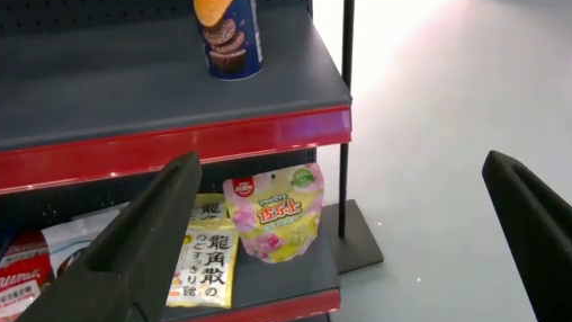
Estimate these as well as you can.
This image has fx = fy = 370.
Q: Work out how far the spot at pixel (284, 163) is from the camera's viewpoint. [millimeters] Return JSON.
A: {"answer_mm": 689}
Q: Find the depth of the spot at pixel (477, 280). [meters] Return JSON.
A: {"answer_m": 1.261}
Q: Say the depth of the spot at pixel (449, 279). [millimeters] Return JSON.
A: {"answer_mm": 1267}
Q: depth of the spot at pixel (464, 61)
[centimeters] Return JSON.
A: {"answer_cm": 223.7}
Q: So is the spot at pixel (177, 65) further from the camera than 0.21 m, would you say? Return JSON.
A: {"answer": true}
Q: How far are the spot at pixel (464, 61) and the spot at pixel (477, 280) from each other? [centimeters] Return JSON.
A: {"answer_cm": 147.4}
